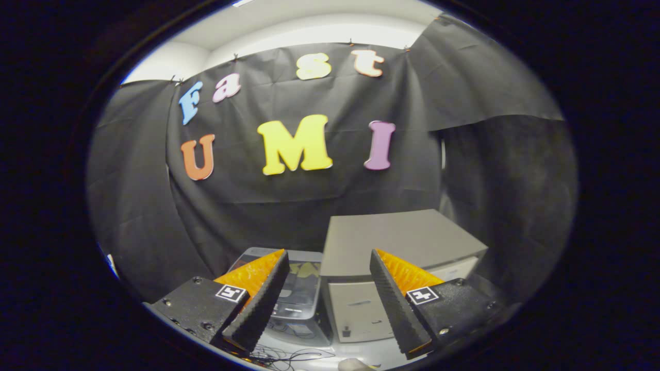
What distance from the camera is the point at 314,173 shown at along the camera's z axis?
32.59 inches

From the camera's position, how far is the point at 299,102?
73.6 cm

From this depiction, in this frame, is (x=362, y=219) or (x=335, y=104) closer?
(x=362, y=219)

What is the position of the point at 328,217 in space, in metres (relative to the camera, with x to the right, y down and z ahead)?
(-0.036, 0.190, 0.889)

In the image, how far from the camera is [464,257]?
0.238 metres

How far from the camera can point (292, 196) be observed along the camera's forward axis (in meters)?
0.848

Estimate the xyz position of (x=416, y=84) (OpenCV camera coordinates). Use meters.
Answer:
(0.469, -0.672, 0.677)

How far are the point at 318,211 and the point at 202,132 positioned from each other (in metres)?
0.929

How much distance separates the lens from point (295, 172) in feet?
2.692

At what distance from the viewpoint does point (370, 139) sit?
31.48 inches

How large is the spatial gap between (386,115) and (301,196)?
66.4cm

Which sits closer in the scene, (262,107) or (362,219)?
(362,219)

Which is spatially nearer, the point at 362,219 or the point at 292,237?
the point at 362,219

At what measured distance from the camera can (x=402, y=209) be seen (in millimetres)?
856

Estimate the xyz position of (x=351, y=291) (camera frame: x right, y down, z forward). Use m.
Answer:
(0.034, 0.242, 0.269)

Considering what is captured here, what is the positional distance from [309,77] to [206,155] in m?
0.785

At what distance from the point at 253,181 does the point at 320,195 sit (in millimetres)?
374

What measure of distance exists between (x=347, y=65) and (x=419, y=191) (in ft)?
2.984

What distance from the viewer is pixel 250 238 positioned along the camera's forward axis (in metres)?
0.896

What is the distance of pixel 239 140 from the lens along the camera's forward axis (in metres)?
0.767

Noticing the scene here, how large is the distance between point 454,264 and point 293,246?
2.849 ft
